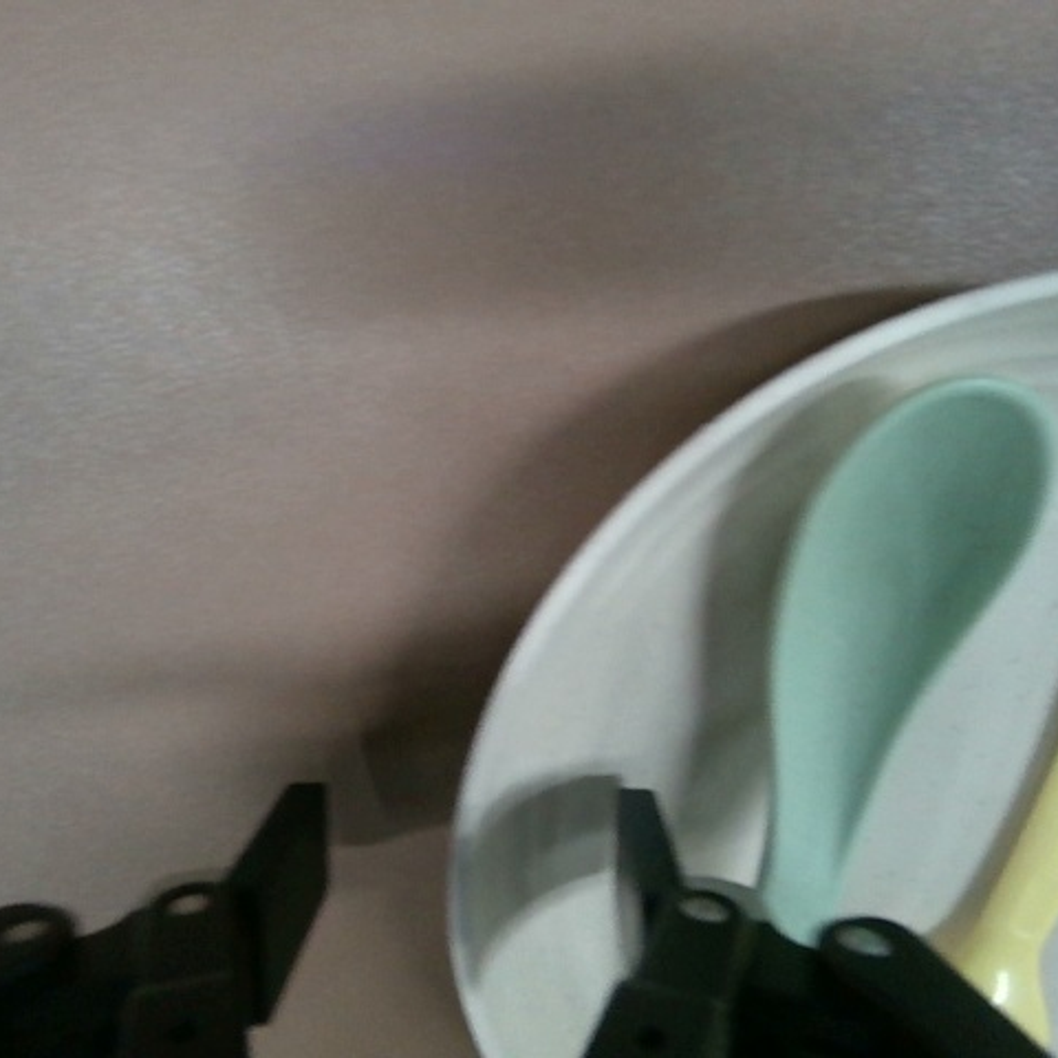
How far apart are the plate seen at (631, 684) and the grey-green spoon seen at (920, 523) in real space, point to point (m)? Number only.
0.054

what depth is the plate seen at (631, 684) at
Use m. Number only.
0.150

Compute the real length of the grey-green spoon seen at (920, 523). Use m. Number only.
0.077

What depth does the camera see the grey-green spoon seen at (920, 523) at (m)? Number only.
0.132

